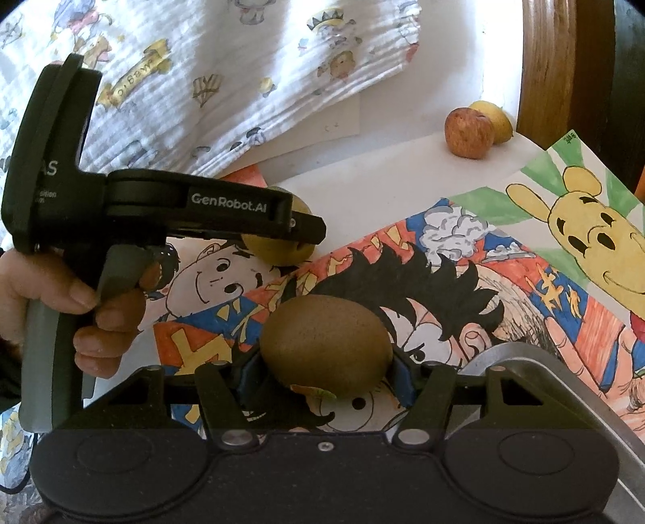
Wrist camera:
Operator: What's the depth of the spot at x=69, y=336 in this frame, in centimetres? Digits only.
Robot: 10.7
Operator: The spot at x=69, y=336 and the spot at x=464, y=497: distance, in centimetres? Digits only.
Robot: 16.7
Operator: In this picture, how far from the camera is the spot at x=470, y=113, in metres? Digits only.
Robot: 0.287
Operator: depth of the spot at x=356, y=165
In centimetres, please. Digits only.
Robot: 32.0
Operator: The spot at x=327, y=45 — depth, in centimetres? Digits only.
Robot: 20.9
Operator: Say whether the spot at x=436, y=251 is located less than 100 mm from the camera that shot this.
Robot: Nope
